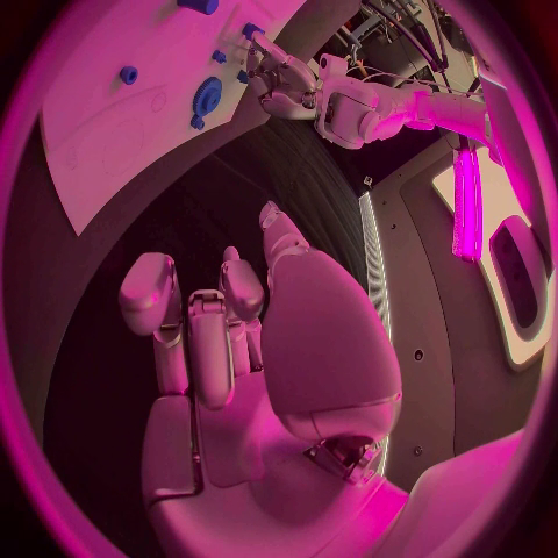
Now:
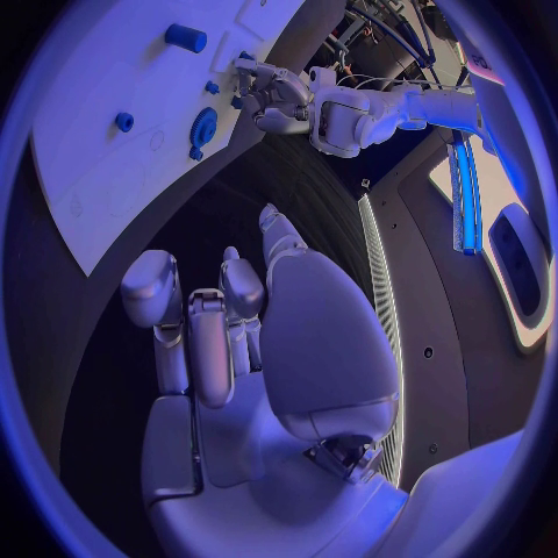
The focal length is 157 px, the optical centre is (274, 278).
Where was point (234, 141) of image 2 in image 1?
[237, 117]
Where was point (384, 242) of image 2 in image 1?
[382, 241]
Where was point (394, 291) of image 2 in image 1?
[389, 291]
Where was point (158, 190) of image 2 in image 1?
[156, 154]
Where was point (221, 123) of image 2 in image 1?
[225, 95]
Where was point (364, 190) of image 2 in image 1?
[366, 187]
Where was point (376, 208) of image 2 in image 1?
[376, 207]
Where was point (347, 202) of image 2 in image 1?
[347, 197]
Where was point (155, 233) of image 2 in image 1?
[150, 201]
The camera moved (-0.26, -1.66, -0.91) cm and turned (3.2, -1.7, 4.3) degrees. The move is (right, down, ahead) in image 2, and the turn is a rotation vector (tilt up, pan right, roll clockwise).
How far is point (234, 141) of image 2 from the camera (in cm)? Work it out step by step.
In image 1: (237, 117)
Lens distortion: too large to triangulate
Depth ~ 39.4 cm
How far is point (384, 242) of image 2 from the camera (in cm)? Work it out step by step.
In image 1: (382, 241)
Lens distortion: too large to triangulate
Depth ~ 183.6 cm
